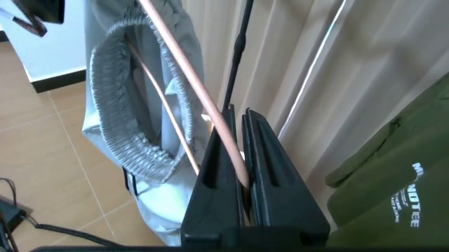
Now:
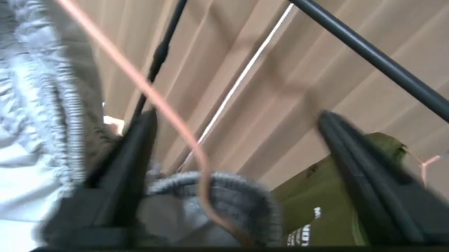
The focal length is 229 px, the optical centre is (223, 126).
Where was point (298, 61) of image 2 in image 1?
[382, 18]
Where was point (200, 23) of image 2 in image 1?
[271, 8]
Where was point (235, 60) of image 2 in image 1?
[310, 35]
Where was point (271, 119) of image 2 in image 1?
[359, 88]
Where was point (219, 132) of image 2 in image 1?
[304, 111]
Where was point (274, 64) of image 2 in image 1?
[353, 28]
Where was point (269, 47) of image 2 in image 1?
[344, 12]
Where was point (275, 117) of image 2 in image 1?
[363, 84]
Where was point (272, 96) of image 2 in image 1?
[356, 63]
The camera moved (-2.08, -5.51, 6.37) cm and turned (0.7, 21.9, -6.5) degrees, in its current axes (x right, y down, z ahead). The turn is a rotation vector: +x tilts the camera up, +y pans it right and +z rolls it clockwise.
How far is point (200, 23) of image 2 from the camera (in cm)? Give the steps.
Same point in image 1: (271, 8)
Lens distortion: small
With the camera's turn undone = (271, 8) rotated by (-0.7, -21.9, 6.5) degrees = (195, 15)
Parallax in y = 15 - 23 = -8 px, too small to triangulate
Estimated depth: about 75.1 cm
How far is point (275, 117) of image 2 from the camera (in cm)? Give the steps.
Same point in image 1: (363, 84)
Lens distortion: small
With the camera's turn undone = (363, 84) rotated by (-0.7, -21.9, 6.5) degrees = (264, 102)
Parallax in y = 102 - 117 = -15 px
Pixels from centre = 102 - 126 = -24 px
Depth = (focal length * move down - pixels from centre * move ahead) / parallax = (229 * (-5.51) - (-24) * 6.37) / (-15) = (-1261.79 - (-152.88)) / (-15) = -1108.91 / (-15) = 73.9 cm
